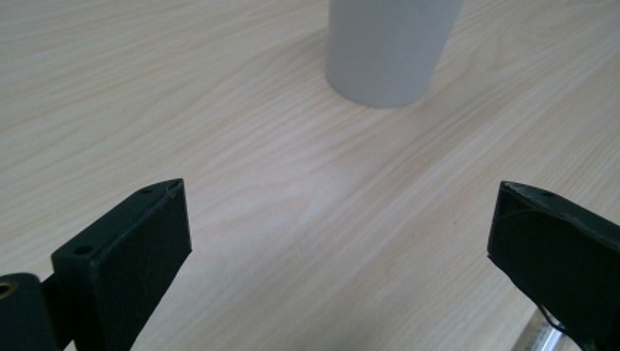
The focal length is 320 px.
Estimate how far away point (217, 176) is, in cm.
19.3
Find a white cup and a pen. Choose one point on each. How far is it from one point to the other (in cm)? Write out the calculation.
White cup: pixel (388, 47), depth ~ 19.5 cm
Pen: pixel (547, 337), depth ~ 14.4 cm
Difference in the image plane ~ 16.4 cm
Depth difference = 19.5 - 14.4 = 5.1 cm
Total distance = sqrt(difference in the image plane**2 + depth difference**2) = sqrt(16.4**2 + 5.1**2) = 17.2 cm
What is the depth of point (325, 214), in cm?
18.0
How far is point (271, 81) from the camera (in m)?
0.25
